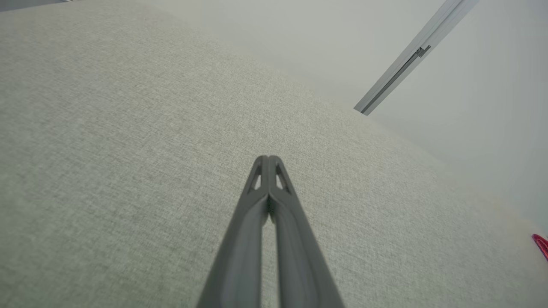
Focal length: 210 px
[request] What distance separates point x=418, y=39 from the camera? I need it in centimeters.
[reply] 55.8 cm.
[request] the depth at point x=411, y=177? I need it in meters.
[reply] 0.295 m.
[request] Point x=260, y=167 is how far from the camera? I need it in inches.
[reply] 3.8 in.
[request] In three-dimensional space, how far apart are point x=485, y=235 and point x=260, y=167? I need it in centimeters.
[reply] 36.8 cm.
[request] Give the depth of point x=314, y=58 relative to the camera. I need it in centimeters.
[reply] 64.0 cm.
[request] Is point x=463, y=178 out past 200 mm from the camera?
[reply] Yes.
